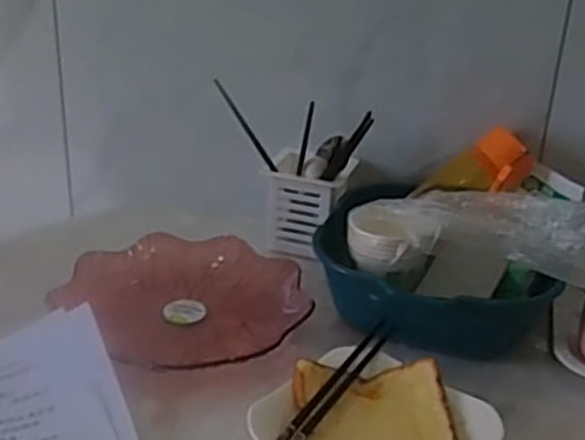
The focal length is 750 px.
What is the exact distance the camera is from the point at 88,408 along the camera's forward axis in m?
0.573

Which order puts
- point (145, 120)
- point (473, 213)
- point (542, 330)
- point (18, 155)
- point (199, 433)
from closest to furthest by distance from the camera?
point (199, 433) → point (473, 213) → point (542, 330) → point (145, 120) → point (18, 155)

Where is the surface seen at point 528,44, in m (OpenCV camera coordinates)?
(0.236, -0.176, 0.759)

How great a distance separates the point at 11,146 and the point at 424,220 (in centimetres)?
214.1

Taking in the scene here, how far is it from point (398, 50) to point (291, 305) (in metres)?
0.297

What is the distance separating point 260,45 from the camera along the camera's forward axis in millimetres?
851

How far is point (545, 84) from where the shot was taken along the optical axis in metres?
0.760

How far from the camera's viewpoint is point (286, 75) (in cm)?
84.9

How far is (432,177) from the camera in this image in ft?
2.661

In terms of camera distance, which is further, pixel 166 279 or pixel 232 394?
pixel 166 279

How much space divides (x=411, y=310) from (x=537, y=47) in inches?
12.01

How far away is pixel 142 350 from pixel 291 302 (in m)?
0.152

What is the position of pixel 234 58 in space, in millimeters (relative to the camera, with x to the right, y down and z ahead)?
(-67, -185, 860)

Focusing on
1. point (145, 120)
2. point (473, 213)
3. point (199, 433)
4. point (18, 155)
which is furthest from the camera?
point (18, 155)

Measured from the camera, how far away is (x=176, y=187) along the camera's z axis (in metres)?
0.912

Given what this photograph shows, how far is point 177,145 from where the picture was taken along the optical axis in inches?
35.68

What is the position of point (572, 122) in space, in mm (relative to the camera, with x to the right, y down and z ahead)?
(285, -99, 773)

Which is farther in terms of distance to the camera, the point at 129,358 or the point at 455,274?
the point at 455,274

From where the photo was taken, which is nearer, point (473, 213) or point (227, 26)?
point (473, 213)

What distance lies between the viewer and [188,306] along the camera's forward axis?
0.710m

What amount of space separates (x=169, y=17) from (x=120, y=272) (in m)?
0.309

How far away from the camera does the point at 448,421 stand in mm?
563

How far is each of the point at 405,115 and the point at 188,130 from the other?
0.853ft
